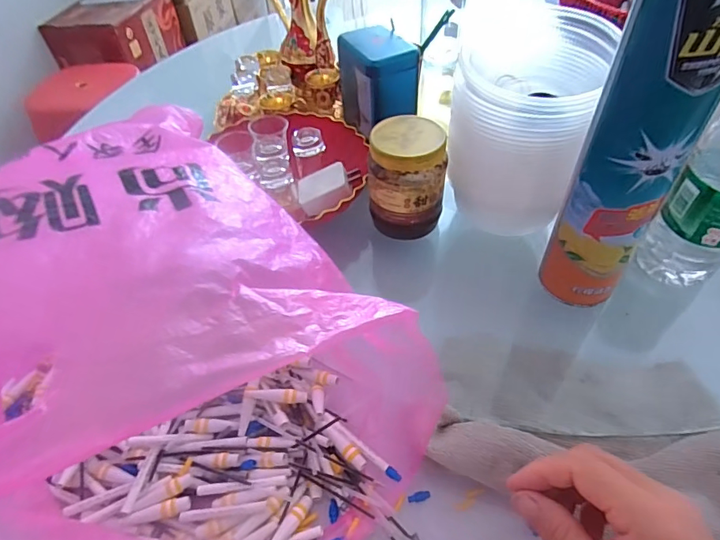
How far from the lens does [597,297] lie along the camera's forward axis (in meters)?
0.398

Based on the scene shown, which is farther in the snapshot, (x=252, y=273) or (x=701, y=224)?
(x=701, y=224)

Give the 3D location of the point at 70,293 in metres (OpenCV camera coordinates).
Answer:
(-0.140, 0.011, 0.223)

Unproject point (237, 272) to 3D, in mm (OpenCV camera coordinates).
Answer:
(-63, 1, 237)

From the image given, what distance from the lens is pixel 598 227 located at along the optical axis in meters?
0.339

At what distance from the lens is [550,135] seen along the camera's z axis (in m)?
0.376

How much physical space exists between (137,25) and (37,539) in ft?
5.778

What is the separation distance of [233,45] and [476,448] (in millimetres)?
975

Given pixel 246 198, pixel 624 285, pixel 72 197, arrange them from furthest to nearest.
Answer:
pixel 624 285 → pixel 246 198 → pixel 72 197

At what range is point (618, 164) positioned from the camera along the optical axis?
305 millimetres

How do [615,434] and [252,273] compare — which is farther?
[615,434]

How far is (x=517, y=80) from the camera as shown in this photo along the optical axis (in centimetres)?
43.3

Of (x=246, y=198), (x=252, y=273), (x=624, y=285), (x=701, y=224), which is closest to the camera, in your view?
(x=252, y=273)

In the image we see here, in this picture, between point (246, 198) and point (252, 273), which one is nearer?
point (252, 273)

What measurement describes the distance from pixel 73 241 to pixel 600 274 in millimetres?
372

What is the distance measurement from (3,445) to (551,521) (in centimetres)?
25.2

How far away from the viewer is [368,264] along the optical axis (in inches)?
21.39

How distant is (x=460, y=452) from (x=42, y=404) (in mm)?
250

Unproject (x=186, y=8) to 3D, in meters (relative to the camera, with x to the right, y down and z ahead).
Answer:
(-0.702, -1.054, 1.855)

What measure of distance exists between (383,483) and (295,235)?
18.9 cm

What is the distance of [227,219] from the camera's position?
0.279 metres

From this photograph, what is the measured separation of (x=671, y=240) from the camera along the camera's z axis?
1.350ft

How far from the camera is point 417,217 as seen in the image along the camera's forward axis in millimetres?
447
